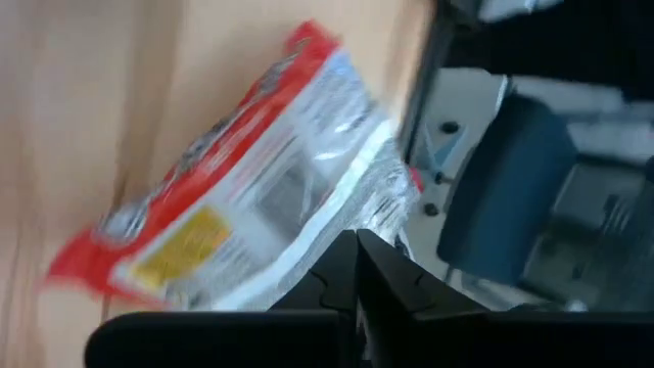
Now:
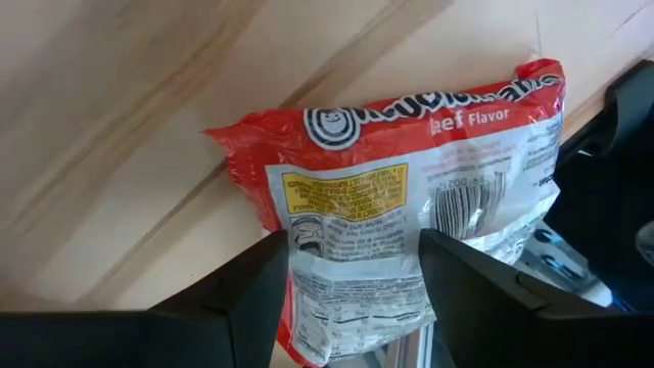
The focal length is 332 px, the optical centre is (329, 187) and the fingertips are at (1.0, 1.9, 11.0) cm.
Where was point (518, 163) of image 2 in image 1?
[309, 132]
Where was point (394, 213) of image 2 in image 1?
[230, 240]
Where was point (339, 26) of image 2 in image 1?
[103, 139]
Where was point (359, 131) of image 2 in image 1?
[147, 211]
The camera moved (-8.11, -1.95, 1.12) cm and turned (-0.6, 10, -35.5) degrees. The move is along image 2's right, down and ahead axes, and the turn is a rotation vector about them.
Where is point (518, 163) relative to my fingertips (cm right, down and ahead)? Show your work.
Match in image 1: (309, 132)
Lens distortion: small
Without the rotation = (309, 132) rotated by (0.6, -10, 35.5) degrees = (291, 109)
Shift in x = 291 - 518 = -227 px
Pixels from centre = 291 - 329 = -38 px
Depth = (focal length × move right - pixels from centre × move ahead) / shift = (332 × (-8.11) - (-38) × 1.12) / (-227) = (-2692.52 - (-42.56)) / (-227) = -2649.96 / (-227) = 11.7 cm
Right of the camera = (x - centre x) × depth / focal length = (518 - 329) × 11.7 / 332 = 6.7 cm
Down from the camera = (y - centre y) × depth / focal length = (163 - 187) × 11.7 / 332 = -0.8 cm
Offset = (right, down, depth) - fingertips = (6.7, -0.8, 11.7) - (1.0, 1.9, 11.0) = (5.7, -2.7, 0.7) cm
Between the fingers? no
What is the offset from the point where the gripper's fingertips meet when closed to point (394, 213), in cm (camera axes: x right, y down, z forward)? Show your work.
Match in image 1: (230, 240)
Lens distortion: small
Without the rotation = (230, 240) rotated by (0.6, -10, 35.5) degrees = (154, 150)
Shift in x = 154 - 394 = -240 px
Pixels from centre = 154 - 329 = -175 px
Depth = (focal length × move right - pixels from centre × move ahead) / shift = (332 × (-8.11) - (-175) × 1.12) / (-240) = (-2692.52 - (-196)) / (-240) = -2496.52 / (-240) = 10.4 cm
Right of the camera = (x - centre x) × depth / focal length = (394 - 329) × 10.4 / 332 = 2.0 cm
Down from the camera = (y - centre y) × depth / focal length = (213 - 187) × 10.4 / 332 = 0.8 cm
Offset = (right, down, depth) - fingertips = (2.0, 0.8, 10.4) - (1.0, 1.9, 11.0) = (1.0, -1.1, -0.6) cm
Between the fingers? maybe
